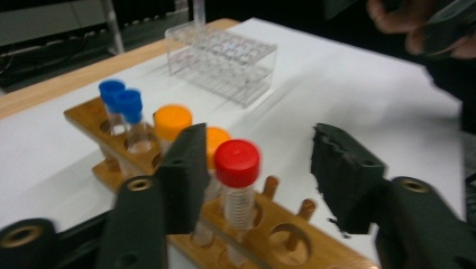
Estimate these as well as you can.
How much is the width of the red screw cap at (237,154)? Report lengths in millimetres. roughly 19 mm
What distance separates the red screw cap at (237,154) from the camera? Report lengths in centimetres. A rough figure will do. roughly 11 cm
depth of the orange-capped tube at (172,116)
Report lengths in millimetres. roughly 136 mm
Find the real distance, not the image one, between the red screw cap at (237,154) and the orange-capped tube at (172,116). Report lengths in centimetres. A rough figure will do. roughly 5 cm
